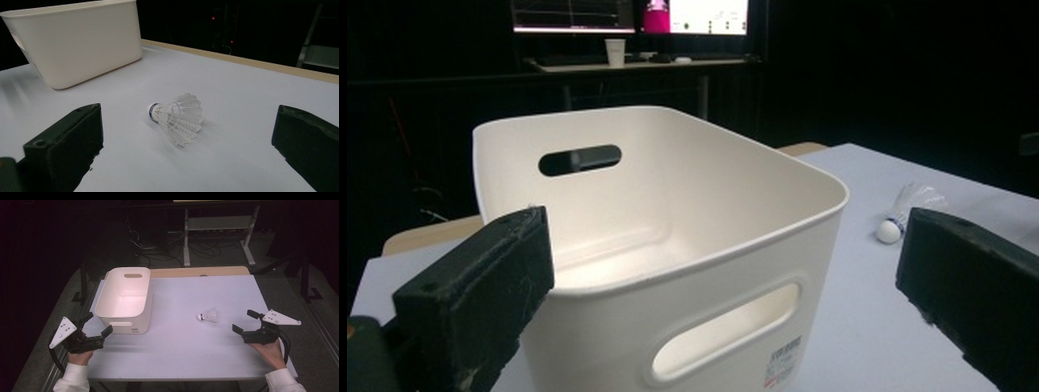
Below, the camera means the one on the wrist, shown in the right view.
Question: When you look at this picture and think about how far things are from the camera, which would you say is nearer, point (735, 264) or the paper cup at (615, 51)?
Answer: point (735, 264)

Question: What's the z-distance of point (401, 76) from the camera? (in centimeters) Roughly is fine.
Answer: 113cm

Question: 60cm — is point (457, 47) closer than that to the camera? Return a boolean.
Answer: false

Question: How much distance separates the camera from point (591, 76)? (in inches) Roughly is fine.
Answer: 43in

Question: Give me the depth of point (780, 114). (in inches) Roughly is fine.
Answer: 61in

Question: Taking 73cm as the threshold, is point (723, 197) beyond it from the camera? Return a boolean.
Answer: false

